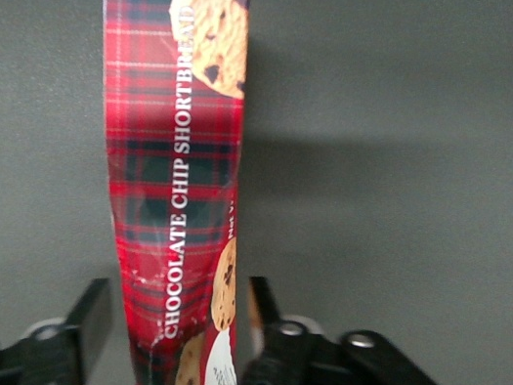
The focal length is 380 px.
how far should the hand go to the side and up or down to be in front of the box at [177, 123]
Options: right: 0.00 m and up: 0.07 m | right: 0.00 m and down: 0.07 m
right: 0.00 m and up: 0.07 m
